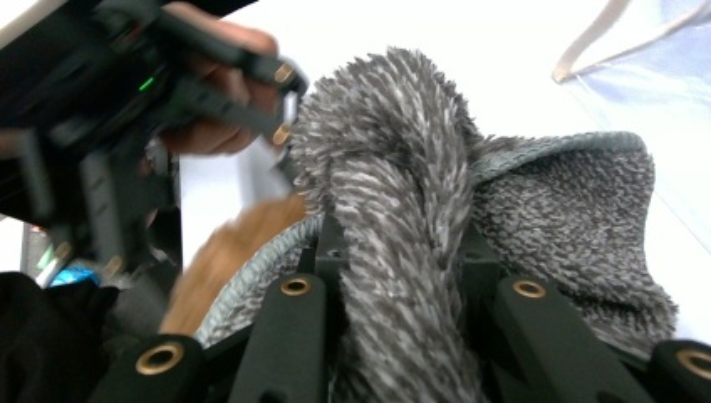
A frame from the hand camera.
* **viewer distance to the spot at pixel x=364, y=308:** 2.7 in
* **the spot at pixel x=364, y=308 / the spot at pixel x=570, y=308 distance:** 1.5 in
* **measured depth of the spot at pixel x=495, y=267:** 3.0 in
